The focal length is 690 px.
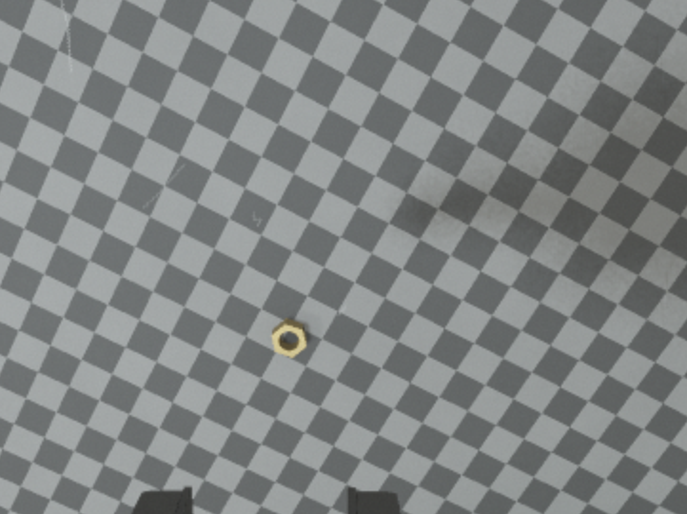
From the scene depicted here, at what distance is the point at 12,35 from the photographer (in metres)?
0.25

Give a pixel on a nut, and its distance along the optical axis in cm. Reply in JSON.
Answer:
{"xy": [288, 347], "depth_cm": 28.5}

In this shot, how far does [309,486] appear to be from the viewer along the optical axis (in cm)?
31.0

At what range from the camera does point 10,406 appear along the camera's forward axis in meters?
0.29

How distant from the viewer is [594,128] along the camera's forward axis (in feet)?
0.87

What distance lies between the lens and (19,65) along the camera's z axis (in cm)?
25.2

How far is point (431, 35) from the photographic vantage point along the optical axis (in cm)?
25.2

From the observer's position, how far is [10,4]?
0.24 meters
